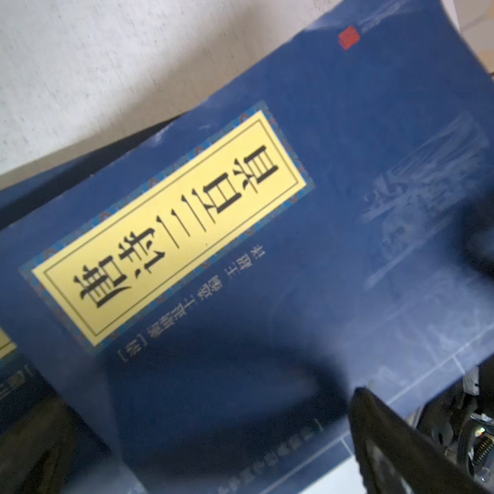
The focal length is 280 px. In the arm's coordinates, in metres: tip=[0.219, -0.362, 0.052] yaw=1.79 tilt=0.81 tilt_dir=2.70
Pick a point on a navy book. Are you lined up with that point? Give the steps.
Navy book: pixel (354, 128)
Spot straight below the gripper: (197, 391)
Gap right in the image: about 0.044 m
Gap up in the image: about 0.094 m
Image right, in the arm's axes = (cos(yaw), sin(yaw)) = (cos(1.79), sin(1.79)) = (-0.217, 0.976)
Image up, in the arm's axes = (-sin(yaw), cos(yaw)) = (-0.976, -0.217)
Move = gap right * image right + gap up * image up = 0.044 * (-0.217, 0.976) + 0.094 * (-0.976, -0.217) = (-0.101, 0.023) m
Target = tip + move = (0.219, -0.362) + (-0.101, 0.023) = (0.118, -0.339) m
Distance to move = sqrt((-0.101)^2 + 0.023^2) = 0.104 m
Lined up (within 0.02 m)? 0.104 >= 0.02, so no
